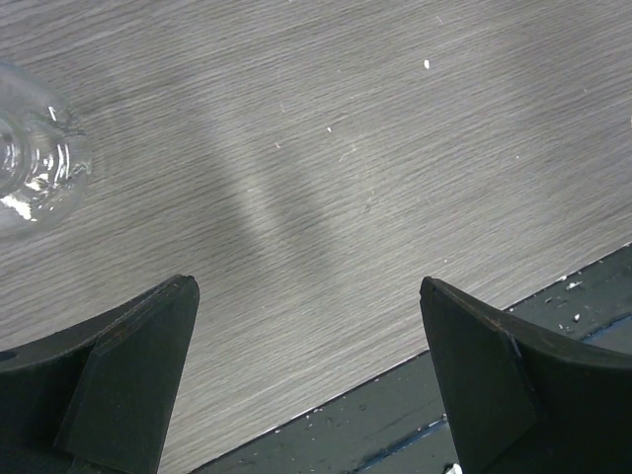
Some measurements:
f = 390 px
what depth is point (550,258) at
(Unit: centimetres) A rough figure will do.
It's about 30 cm away.
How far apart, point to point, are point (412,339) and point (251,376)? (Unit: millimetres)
About 117 mm apart.
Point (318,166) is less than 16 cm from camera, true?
No
